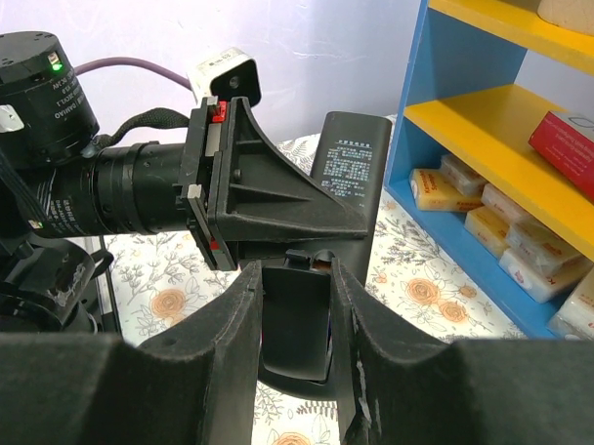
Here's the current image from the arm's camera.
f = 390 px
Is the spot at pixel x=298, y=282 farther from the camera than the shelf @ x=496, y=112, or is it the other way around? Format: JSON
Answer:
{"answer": "shelf @ x=496, y=112"}
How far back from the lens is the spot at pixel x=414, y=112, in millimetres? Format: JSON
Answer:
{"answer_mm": 492}
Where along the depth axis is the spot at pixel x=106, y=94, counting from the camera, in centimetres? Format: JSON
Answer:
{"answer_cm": 54.5}
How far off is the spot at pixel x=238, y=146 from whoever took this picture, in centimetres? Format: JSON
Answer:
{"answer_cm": 23.4}
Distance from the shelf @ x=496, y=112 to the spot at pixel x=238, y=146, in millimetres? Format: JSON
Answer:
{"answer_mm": 407}
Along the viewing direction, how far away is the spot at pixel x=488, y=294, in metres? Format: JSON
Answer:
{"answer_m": 0.454}
